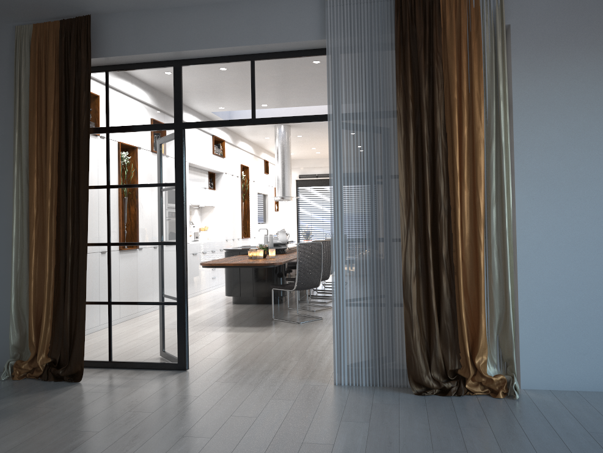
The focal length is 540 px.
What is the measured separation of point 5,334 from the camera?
4.77 meters

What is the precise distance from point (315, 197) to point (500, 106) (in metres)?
13.7

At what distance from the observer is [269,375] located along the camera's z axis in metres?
4.52

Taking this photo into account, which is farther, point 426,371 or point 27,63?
point 27,63

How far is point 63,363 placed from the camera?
4512 mm

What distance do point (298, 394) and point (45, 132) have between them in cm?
304

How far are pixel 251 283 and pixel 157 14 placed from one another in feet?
15.8

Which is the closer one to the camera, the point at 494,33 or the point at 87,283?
the point at 494,33

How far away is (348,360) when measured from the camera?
4207 millimetres

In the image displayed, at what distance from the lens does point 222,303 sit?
28.8ft

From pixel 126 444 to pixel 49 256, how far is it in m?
2.07

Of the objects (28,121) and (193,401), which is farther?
(28,121)

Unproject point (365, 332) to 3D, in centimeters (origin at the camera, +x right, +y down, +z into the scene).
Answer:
(49, 82, 418)

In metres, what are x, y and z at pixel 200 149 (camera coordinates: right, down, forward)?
(-1.90, -1.44, 10.12)

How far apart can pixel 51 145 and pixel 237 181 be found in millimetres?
7955

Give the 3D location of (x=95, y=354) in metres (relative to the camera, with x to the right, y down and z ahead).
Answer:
(-1.84, 1.14, 4.86)

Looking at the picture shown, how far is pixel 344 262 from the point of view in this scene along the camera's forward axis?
4.19 m

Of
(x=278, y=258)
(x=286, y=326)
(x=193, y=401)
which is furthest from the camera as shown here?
(x=278, y=258)

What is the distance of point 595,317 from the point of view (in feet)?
12.9

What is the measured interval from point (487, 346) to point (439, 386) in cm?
44

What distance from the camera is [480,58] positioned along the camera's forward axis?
13.1 ft

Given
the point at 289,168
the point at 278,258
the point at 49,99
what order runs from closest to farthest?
the point at 49,99 < the point at 278,258 < the point at 289,168

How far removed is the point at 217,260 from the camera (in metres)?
7.26
